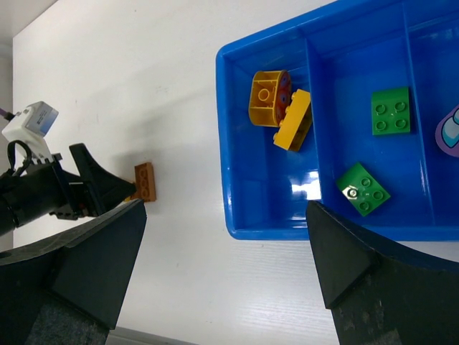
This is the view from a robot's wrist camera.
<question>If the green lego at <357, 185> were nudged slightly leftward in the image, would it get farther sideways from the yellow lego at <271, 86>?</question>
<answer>no</answer>
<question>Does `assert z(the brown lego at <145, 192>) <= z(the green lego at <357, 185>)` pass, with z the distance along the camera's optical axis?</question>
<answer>no</answer>
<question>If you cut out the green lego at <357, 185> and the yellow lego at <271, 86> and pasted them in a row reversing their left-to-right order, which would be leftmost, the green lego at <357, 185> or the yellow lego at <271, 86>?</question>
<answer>the green lego</answer>
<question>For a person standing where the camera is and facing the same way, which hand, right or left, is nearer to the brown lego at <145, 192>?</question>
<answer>left</answer>
